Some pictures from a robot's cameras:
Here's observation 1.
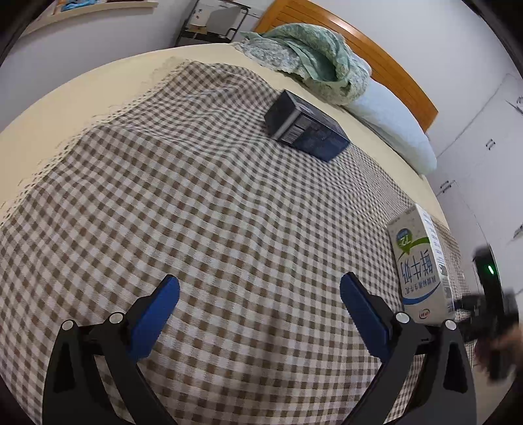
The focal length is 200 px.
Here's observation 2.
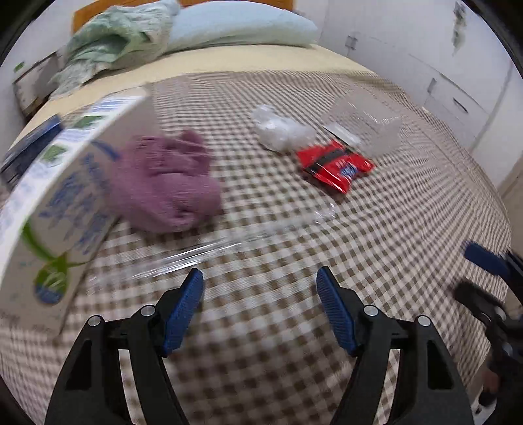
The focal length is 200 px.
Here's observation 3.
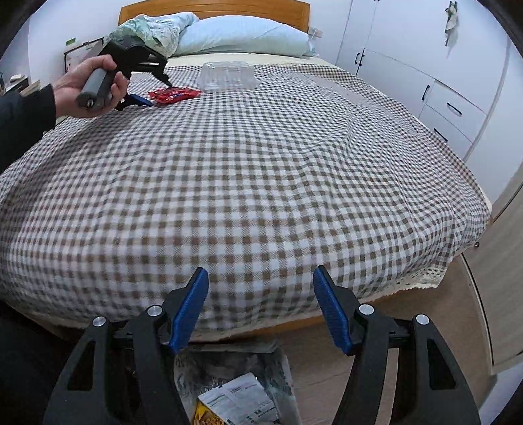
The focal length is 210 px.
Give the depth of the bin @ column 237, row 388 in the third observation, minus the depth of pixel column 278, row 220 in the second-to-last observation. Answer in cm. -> 12.2 centimeters
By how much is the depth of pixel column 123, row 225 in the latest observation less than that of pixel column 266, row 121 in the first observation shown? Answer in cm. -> 12.6 centimeters
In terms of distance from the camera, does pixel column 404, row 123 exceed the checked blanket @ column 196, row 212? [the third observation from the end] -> yes
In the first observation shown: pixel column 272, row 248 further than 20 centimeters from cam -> no
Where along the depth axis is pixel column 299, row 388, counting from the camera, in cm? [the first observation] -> 11.2 centimeters
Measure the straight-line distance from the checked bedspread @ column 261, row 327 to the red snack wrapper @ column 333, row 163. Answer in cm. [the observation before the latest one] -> 17.7 centimeters
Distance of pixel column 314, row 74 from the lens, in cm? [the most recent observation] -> 64.5 centimeters
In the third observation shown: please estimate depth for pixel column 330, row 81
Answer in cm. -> 61.4 centimeters
